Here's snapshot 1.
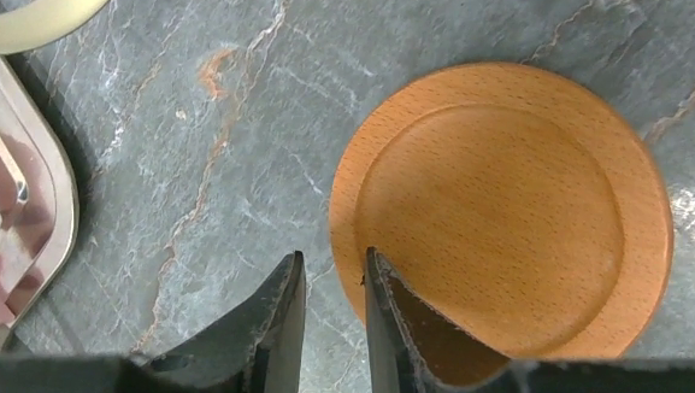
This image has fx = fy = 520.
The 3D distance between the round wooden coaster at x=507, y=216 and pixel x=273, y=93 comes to 0.085 m.
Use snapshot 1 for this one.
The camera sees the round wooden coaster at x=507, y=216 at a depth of 0.131 m.
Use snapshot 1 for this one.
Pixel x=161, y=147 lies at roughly 0.194 m from the camera.
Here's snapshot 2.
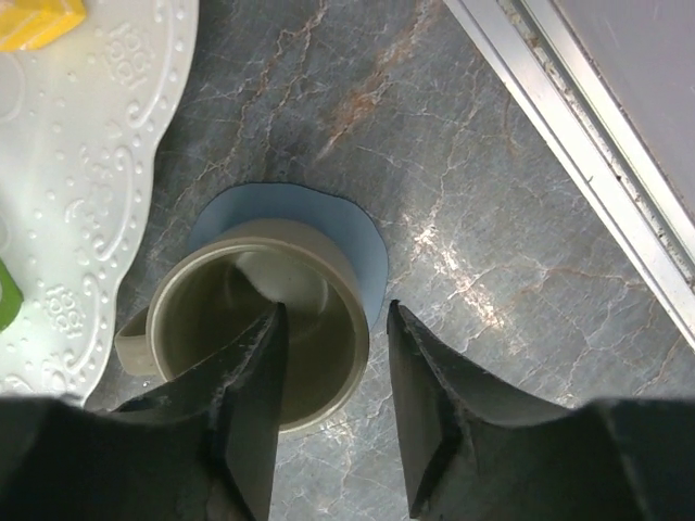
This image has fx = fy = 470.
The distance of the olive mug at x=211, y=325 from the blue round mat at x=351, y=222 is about 0.066 m.
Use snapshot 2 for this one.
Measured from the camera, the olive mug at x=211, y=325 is 0.164 m away.
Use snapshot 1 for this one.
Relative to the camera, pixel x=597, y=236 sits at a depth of 0.122 m.
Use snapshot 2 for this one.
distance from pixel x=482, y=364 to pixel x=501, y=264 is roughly 0.046 m
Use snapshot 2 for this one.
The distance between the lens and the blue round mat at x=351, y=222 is 0.186 m.
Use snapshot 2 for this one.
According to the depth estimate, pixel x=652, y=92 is 0.178 m from the camera.
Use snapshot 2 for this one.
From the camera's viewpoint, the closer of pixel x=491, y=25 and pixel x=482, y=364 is pixel x=491, y=25.
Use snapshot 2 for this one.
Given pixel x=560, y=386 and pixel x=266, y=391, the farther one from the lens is pixel x=560, y=386.
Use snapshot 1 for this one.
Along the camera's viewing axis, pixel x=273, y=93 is 0.170 m out.
